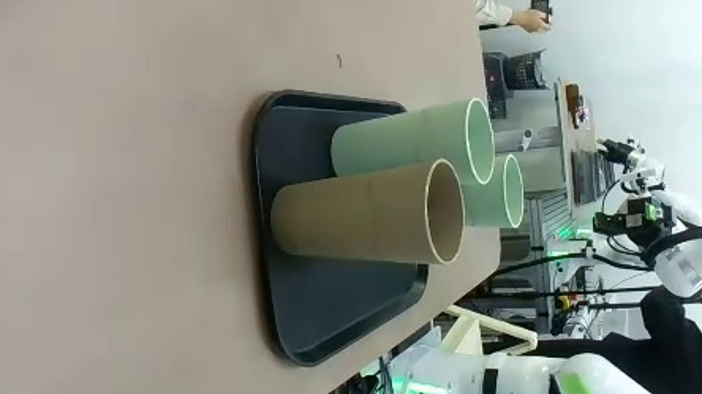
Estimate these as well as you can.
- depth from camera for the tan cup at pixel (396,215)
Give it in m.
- Roughly 0.439 m.
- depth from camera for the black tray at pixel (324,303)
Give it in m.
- Roughly 0.570 m.
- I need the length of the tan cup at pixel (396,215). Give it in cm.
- That's around 16.7 cm.
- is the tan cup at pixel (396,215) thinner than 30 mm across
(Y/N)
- N
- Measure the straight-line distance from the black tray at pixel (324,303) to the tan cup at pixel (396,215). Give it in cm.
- That's roughly 18.0 cm.
